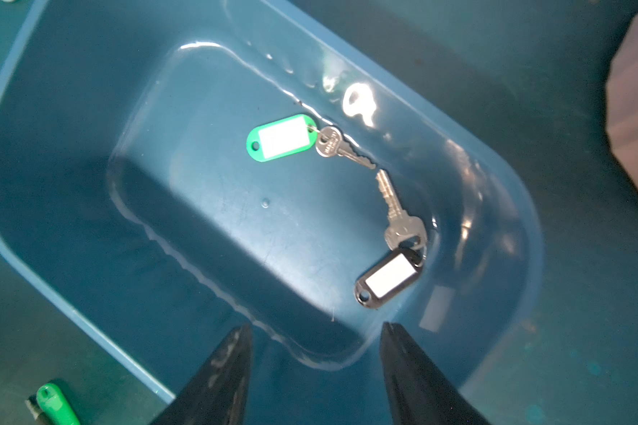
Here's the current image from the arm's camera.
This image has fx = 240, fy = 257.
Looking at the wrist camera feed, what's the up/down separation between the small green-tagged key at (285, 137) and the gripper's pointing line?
Up 2.2in
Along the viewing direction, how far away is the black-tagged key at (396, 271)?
6.1in
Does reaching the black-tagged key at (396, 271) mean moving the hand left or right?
Right
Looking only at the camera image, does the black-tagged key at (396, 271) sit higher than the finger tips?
Yes
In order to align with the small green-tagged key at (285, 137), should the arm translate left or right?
Left
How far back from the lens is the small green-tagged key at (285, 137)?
6.4in
